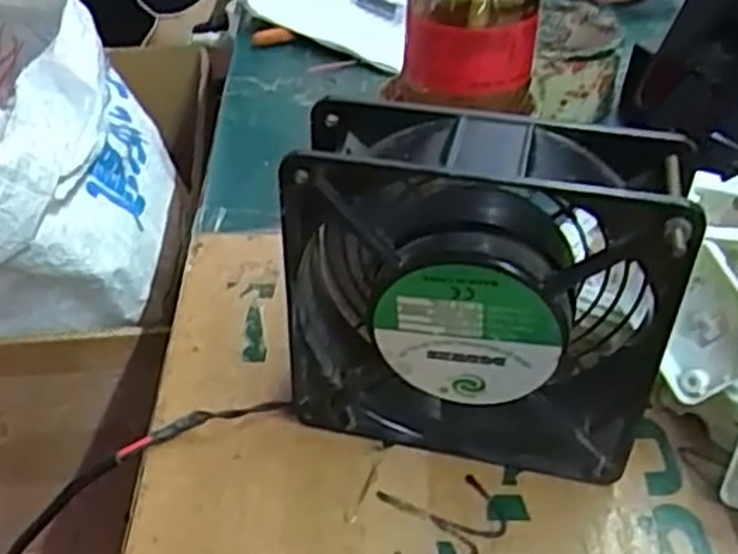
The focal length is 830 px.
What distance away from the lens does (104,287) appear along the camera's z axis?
47.6 cm

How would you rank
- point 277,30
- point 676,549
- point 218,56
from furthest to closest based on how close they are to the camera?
point 218,56 → point 277,30 → point 676,549

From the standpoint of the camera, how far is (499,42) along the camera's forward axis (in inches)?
14.39

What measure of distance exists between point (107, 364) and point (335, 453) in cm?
22.6

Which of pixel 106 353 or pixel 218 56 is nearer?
pixel 106 353

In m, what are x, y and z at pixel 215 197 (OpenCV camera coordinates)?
(-0.081, -0.042, 0.438)

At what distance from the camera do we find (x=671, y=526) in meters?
0.29

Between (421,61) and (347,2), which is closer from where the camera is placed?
(421,61)

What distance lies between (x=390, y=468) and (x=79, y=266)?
23.5cm

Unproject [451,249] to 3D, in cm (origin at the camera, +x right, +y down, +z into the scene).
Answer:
(2.5, -0.8, 25.4)

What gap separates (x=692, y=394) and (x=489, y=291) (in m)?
0.09

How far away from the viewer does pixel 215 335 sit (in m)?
0.35

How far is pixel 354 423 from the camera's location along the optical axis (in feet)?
1.02

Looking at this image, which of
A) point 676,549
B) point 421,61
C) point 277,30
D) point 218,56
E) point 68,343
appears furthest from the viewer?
point 218,56

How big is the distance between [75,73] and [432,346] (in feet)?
1.15

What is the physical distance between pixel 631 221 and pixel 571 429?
9.0cm

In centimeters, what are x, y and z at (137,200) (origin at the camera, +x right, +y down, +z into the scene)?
(-15.4, -5.1, 54.9)

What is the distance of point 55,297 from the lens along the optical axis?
476 millimetres

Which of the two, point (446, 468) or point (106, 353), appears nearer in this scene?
point (446, 468)

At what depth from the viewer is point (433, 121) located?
26.3cm

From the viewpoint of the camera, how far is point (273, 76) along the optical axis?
1.785 ft

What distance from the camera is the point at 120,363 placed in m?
0.49

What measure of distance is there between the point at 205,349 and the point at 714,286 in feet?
0.65
